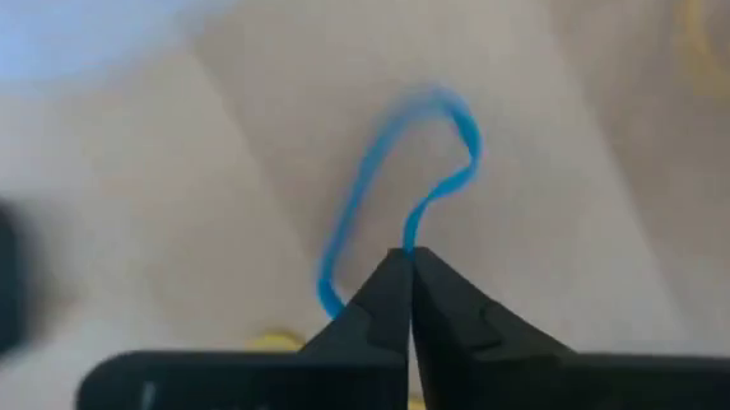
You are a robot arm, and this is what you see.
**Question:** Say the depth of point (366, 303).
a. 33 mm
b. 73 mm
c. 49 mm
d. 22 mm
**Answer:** b.

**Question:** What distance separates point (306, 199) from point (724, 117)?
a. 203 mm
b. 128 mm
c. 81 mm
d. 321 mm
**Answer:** b.

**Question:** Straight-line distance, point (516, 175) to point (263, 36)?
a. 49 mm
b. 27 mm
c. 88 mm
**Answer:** c.

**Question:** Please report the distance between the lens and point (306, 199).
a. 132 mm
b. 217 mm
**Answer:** a.

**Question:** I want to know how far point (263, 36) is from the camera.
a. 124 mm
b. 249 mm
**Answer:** a.

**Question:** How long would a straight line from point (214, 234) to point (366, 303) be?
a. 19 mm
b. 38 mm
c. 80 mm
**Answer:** c.

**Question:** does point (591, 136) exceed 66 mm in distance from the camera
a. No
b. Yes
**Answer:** b.

